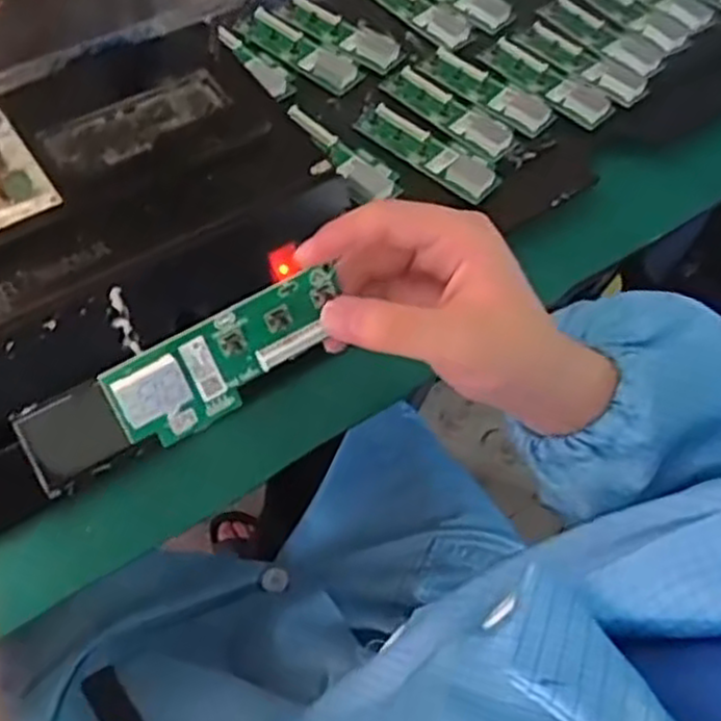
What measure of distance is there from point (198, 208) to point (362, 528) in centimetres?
33.7

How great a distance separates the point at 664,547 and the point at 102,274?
270 millimetres

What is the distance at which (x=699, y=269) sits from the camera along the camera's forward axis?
89.0 centimetres

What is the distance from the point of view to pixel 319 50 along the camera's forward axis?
0.569 meters

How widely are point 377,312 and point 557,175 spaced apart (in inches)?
11.10

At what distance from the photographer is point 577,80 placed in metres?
0.590

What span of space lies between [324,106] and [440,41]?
0.108m

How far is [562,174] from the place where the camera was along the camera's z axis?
1.795 ft

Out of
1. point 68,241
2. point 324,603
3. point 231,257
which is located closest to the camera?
point 68,241

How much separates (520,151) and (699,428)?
0.845 feet

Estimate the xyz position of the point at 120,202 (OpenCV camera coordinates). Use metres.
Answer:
(-0.126, -0.081, 0.397)

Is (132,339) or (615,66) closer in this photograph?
(132,339)

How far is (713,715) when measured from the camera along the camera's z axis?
0.692ft

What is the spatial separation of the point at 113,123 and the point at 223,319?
0.592 ft

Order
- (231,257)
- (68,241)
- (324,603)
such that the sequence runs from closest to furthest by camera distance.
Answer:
(68,241) < (231,257) < (324,603)

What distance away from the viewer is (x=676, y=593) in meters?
0.245

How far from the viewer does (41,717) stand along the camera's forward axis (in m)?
0.476

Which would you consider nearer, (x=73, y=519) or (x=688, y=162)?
(x=73, y=519)

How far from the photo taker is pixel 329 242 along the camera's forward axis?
307mm

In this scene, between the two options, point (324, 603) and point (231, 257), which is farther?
point (324, 603)

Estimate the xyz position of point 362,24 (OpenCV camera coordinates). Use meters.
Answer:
(-0.004, -0.249, 0.596)

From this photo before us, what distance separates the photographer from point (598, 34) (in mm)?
624

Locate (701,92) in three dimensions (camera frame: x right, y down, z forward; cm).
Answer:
(24.0, -19.4, 61.4)
